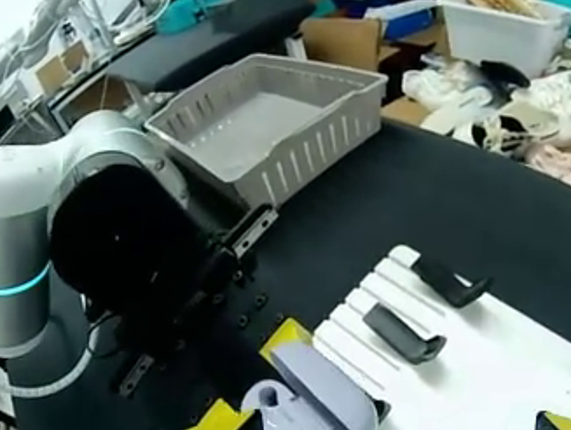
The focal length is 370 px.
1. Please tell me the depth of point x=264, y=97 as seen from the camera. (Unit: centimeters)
69.1 centimeters
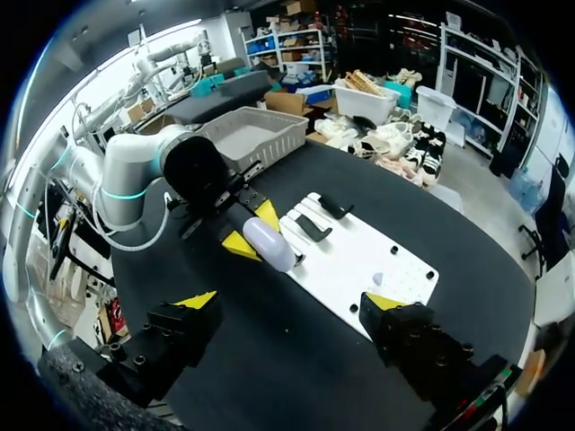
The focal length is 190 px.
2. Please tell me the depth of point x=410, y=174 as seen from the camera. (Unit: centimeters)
65.4 centimeters
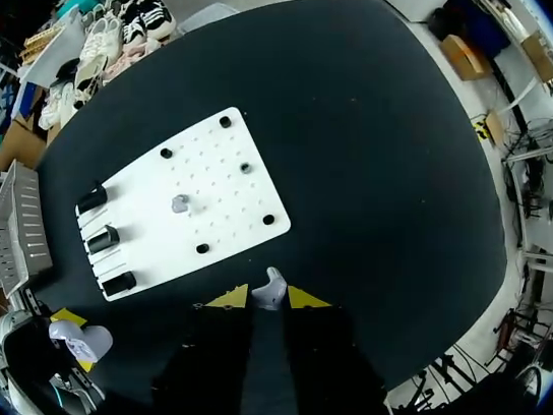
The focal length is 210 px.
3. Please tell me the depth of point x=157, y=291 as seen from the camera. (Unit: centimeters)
23.6 centimeters
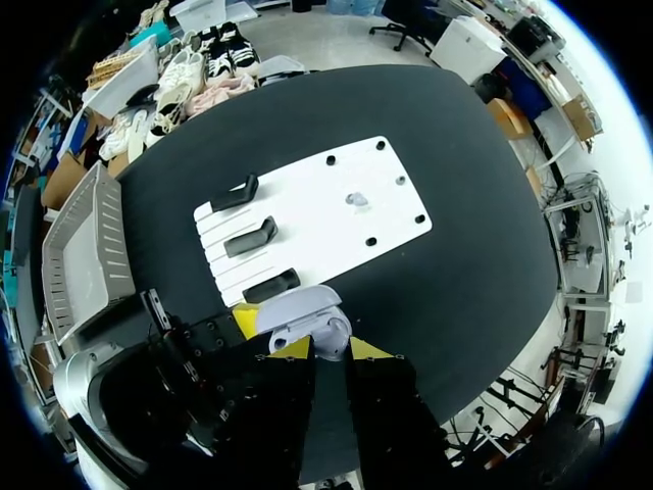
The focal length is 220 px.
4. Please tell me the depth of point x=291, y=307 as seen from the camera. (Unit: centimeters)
10.5 centimeters
